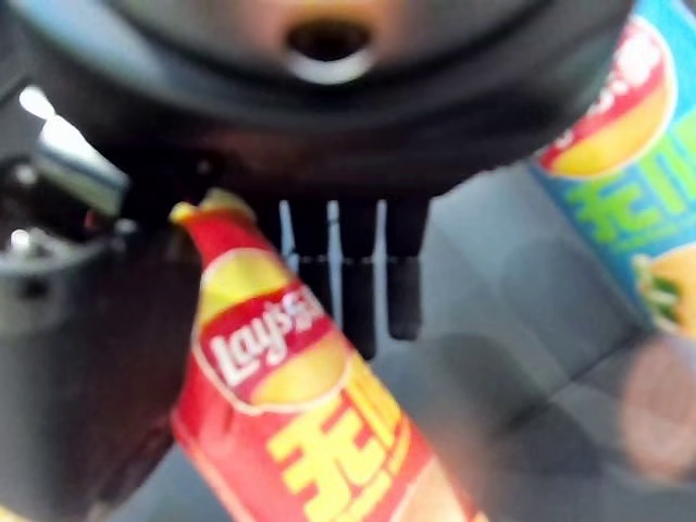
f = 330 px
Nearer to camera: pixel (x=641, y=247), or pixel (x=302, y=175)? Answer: pixel (x=302, y=175)
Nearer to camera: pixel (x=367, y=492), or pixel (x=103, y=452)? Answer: pixel (x=103, y=452)
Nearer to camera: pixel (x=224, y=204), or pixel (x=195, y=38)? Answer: pixel (x=195, y=38)
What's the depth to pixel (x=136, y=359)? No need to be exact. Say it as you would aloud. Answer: six centimetres
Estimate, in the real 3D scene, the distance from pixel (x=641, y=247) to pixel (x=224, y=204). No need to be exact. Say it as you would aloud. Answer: sixteen centimetres
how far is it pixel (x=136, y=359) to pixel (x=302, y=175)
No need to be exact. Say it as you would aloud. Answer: five centimetres
